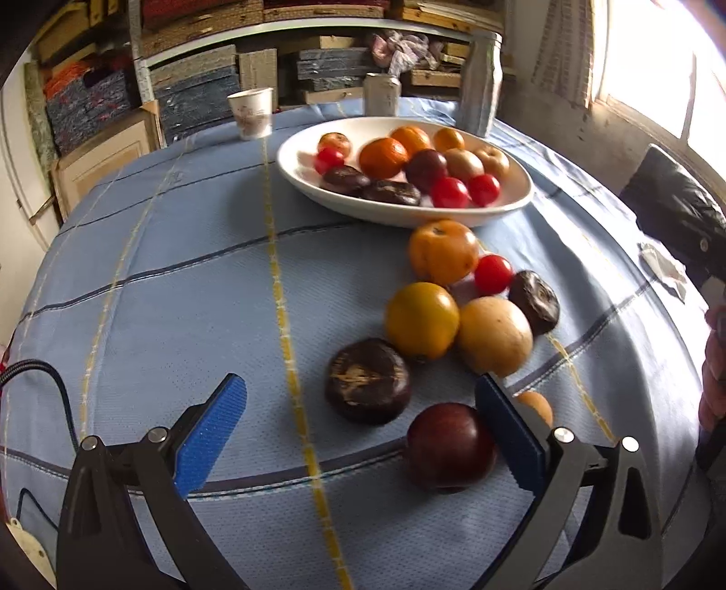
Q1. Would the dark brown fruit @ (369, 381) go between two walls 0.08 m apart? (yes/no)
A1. Yes

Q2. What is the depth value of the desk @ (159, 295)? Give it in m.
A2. 0.170

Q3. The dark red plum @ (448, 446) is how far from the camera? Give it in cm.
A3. 8.5

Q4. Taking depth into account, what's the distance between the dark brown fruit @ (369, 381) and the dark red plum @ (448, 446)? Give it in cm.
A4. 4.4

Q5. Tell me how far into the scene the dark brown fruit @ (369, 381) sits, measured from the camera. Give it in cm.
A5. 11.6

